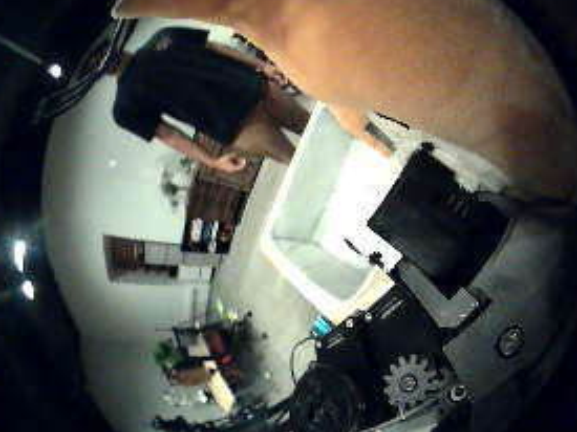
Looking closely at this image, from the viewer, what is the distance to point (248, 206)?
7.940 ft

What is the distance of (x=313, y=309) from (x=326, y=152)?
4.488 ft

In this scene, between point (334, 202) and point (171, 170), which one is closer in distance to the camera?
point (334, 202)

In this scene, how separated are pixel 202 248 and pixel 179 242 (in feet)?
1.31

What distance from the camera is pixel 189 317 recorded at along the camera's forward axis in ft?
10.12

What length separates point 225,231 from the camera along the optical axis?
2645 mm

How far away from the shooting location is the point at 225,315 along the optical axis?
2584 mm

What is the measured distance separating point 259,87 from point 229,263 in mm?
2670

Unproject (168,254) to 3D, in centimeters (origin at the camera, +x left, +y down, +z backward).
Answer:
(198.2, 63.6, -223.8)

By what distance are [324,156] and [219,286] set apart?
3.34 m

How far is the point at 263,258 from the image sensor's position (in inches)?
76.41

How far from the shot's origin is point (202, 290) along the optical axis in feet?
10.30

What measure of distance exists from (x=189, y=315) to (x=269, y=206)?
346.0 cm

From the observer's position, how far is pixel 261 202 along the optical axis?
2.18 m

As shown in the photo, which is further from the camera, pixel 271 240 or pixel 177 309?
pixel 177 309

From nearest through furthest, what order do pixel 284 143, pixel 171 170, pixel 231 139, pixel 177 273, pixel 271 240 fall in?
pixel 271 240 → pixel 231 139 → pixel 284 143 → pixel 171 170 → pixel 177 273

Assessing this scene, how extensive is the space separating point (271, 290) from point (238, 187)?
147.9 centimetres

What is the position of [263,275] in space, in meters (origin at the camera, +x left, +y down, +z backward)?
(0.318, 0.737, -1.891)

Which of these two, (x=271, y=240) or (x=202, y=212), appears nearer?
(x=271, y=240)

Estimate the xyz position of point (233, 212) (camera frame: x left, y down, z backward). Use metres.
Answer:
(0.875, -0.049, -2.494)

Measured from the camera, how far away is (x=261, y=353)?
5.621ft

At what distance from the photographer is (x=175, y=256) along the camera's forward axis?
2318 millimetres

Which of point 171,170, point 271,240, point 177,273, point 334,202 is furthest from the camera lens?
point 177,273
